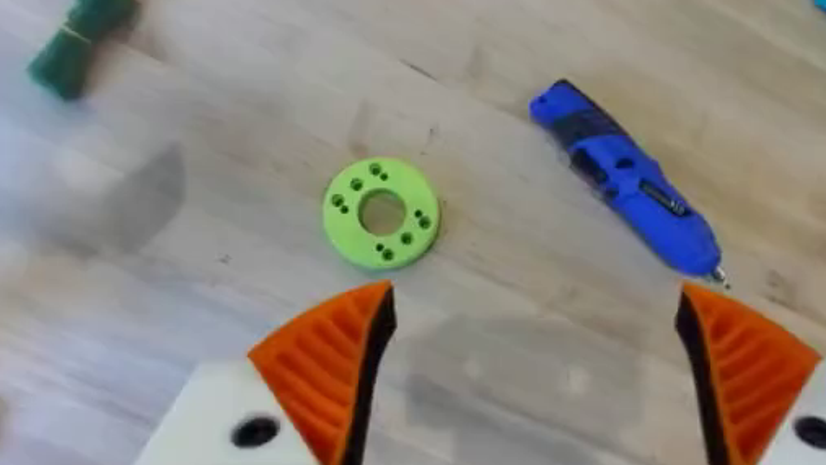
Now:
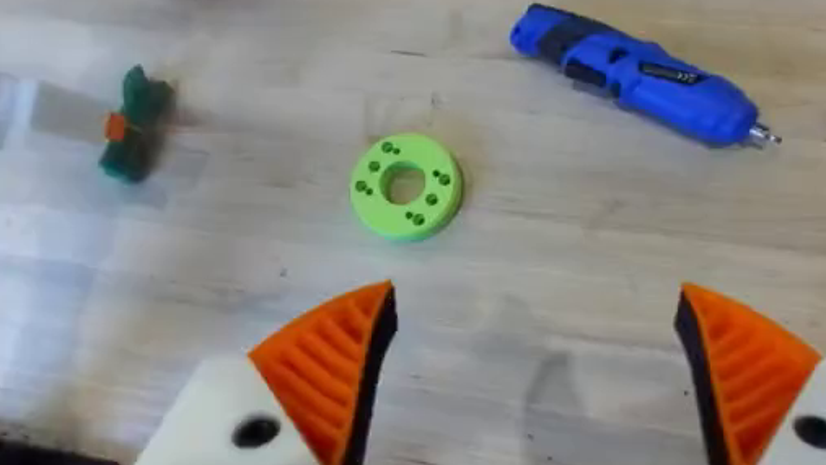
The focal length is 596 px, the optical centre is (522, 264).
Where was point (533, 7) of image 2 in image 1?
[561, 82]
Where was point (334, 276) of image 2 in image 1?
[281, 280]
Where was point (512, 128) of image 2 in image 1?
[501, 187]
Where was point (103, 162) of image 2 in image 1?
[33, 66]
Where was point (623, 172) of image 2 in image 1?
[589, 265]
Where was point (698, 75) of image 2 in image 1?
[685, 209]
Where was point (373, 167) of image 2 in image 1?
[355, 184]
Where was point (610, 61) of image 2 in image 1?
[616, 166]
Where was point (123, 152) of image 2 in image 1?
[59, 61]
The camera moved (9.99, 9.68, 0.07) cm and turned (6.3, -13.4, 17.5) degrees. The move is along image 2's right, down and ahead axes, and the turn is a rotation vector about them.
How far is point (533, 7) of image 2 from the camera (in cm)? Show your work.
In image 1: (561, 82)
Lens distortion: small
With the camera's turn undone = (561, 82) rotated by (-6.3, 13.4, -17.5) degrees = (652, 122)
Shift in x = 652 - 533 = 119 px
Pixels from centre = 652 - 522 = 130 px
Depth = (focal length · move right - pixels from centre · move ahead) / shift = (596 · 9.99 - 130 · 0.07) / 119 = (5954.04 - 9.1) / 119 = 5944.94 / 119 = 50.0 cm
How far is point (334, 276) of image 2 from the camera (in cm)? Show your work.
In image 1: (281, 280)
Lens distortion: small
With the camera's turn undone = (281, 280) rotated by (-6.3, 13.4, -17.5) degrees = (452, 391)
Shift in x = 452 - 334 = 118 px
Pixels from centre = 452 - 522 = -70 px
Depth = (focal length · move right - pixels from centre · move ahead) / shift = (596 · 9.99 - (-70) · 0.07) / 118 = (5954.04 - (-4.9)) / 118 = 5958.94 / 118 = 50.5 cm
